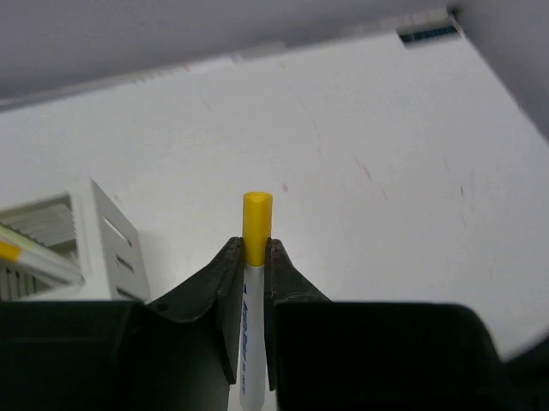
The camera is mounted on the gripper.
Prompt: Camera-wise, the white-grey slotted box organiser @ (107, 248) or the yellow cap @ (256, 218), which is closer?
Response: The yellow cap.

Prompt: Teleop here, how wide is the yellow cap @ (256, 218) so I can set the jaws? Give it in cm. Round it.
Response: 1 cm.

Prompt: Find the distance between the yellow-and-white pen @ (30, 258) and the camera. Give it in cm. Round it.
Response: 26 cm.

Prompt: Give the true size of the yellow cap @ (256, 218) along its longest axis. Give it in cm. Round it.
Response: 3 cm.

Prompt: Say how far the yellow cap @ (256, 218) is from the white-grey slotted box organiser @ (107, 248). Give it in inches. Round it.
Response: 7 in.

